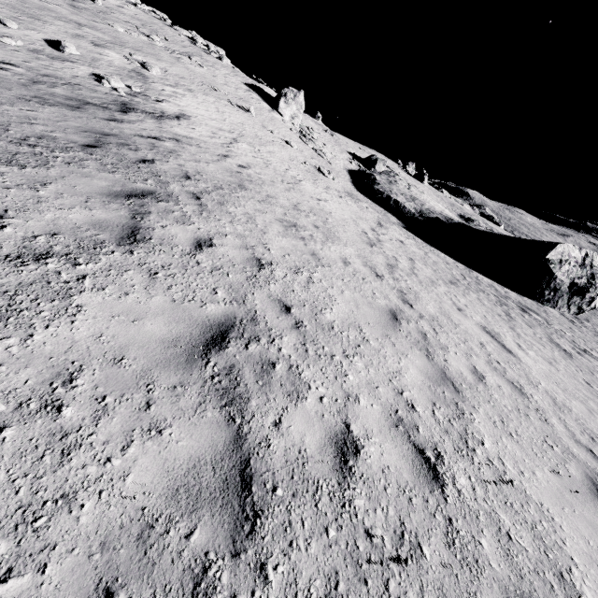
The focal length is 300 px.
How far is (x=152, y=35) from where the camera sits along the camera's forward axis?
27.2 metres

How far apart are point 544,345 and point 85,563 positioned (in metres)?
13.8

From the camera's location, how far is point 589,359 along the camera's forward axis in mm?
12742

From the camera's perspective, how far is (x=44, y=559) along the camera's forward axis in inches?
68.4

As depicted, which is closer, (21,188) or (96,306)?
(96,306)

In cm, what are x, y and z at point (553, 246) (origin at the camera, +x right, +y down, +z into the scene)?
(2013, -417, 2364)

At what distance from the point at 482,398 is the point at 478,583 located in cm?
320

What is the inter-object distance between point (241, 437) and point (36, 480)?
145cm

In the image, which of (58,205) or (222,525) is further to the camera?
(58,205)

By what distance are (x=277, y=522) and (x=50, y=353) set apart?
2464 mm

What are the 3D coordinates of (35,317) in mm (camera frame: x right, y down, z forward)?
(-2600, 180, 2955)

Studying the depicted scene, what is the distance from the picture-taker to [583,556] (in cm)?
321

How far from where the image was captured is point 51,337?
285 centimetres

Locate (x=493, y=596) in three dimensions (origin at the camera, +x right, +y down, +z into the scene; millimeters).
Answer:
(1625, 2482, 2494)

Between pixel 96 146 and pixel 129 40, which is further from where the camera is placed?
pixel 129 40

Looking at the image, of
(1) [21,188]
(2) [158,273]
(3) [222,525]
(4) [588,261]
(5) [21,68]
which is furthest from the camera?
(4) [588,261]

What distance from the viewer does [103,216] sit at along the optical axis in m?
4.89

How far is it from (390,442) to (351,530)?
44.3 inches

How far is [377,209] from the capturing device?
25203 mm

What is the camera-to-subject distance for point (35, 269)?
11.3ft

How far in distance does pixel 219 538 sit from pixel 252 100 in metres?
34.4

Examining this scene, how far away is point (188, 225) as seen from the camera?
19.1 ft

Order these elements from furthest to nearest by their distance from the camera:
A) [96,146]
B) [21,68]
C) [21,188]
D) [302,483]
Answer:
[21,68], [96,146], [21,188], [302,483]
